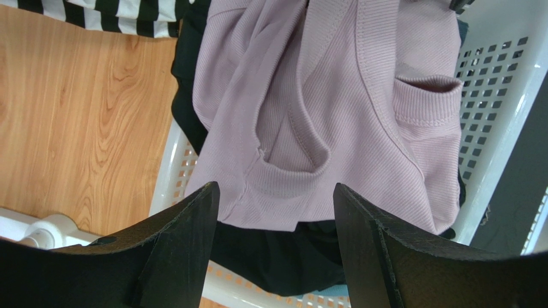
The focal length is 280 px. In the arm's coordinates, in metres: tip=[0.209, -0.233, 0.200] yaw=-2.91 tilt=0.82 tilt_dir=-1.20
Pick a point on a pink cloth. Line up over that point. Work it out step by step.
Pink cloth: pixel (328, 89)
Where the gripper would land: (281, 185)
Error right in the picture ≈ 0.028 m
Error up in the picture ≈ 0.060 m
Picture right, in the arm's axes = (cos(yaw), sin(yaw)) = (cos(-2.91), sin(-2.91)) = (-0.973, -0.230)
Picture up, in the arm's axes = (-sin(yaw), cos(yaw)) = (0.230, -0.973)
Move = error right × picture right + error up × picture up = 0.028 × (-0.973, -0.230) + 0.060 × (0.230, -0.973) = (-0.013, -0.065) m
Goal = tip + move = (0.209, -0.233) + (-0.013, -0.065) = (0.196, -0.298) m
Length of the move = √((-0.013)² + (-0.065)²) = 0.066 m
Lined up before the move (within 0.02 m)? 0.066 ≥ 0.02, so no
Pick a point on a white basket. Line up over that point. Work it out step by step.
White basket: pixel (507, 37)
Where the gripper would land: (281, 185)
Error right in the picture ≈ 0.177 m
Error up in the picture ≈ 0.116 m
Picture right, in the arm's axes = (cos(yaw), sin(yaw)) = (cos(-2.91), sin(-2.91)) = (-0.973, -0.230)
Picture up, in the arm's axes = (-sin(yaw), cos(yaw)) = (0.230, -0.973)
Move = error right × picture right + error up × picture up = 0.177 × (-0.973, -0.230) + 0.116 × (0.230, -0.973) = (-0.146, -0.154) m
Goal = tip + move = (0.209, -0.233) + (-0.146, -0.154) = (0.063, -0.387) m
Length of the move = √((-0.146)² + (-0.154)²) = 0.212 m
Lined up before the move (within 0.02 m)? 0.212 ≥ 0.02, so no
